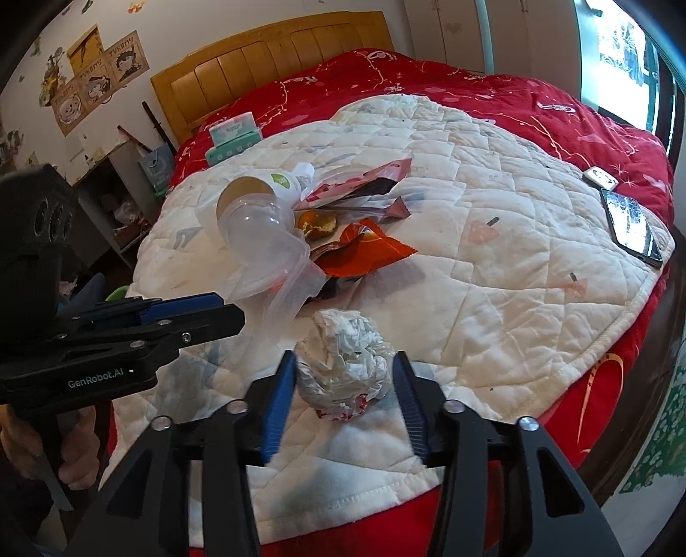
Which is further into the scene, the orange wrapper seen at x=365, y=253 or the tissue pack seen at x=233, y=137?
tissue pack

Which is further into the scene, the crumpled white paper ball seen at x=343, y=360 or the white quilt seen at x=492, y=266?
white quilt

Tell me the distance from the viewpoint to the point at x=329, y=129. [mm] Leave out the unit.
507

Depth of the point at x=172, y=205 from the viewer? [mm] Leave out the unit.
437

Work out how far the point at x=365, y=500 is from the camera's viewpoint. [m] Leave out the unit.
0.097

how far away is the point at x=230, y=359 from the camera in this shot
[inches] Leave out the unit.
6.9

